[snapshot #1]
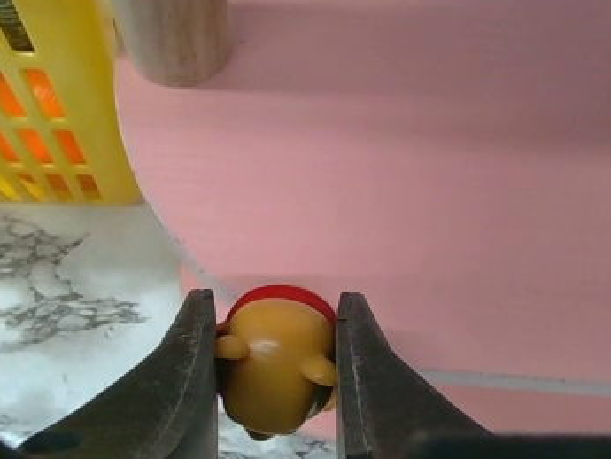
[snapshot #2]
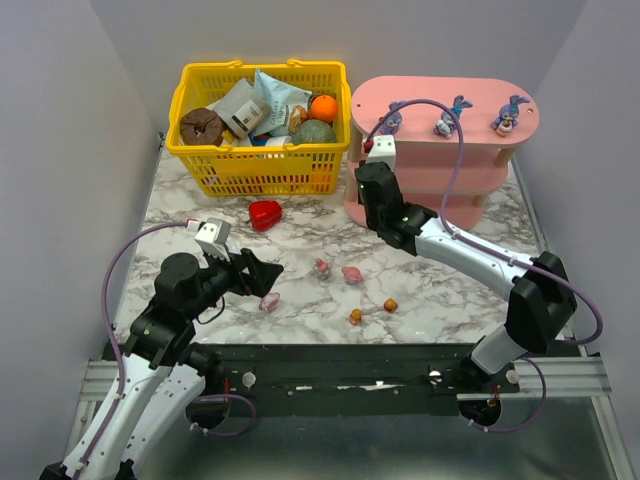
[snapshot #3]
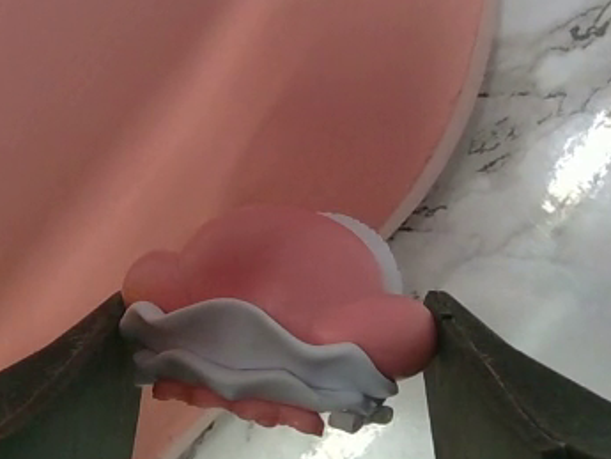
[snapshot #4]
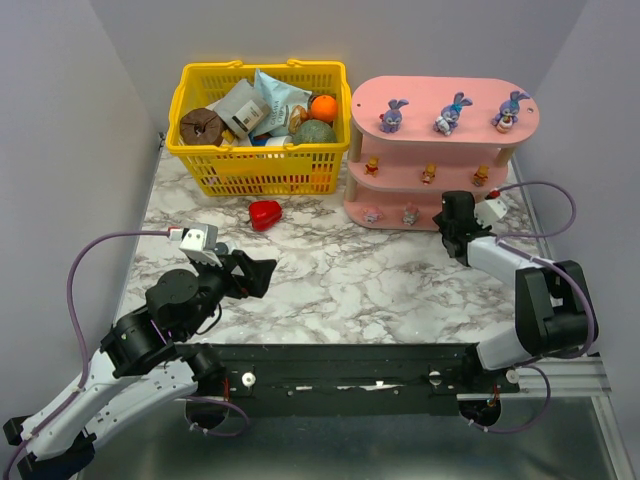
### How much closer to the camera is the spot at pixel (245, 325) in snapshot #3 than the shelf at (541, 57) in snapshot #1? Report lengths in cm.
8.2 cm

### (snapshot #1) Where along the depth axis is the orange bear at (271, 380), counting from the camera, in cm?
Roughly 12.9 cm

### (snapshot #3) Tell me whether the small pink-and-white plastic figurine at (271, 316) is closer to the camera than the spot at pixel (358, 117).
Yes

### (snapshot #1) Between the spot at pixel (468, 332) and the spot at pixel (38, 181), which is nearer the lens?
The spot at pixel (468, 332)

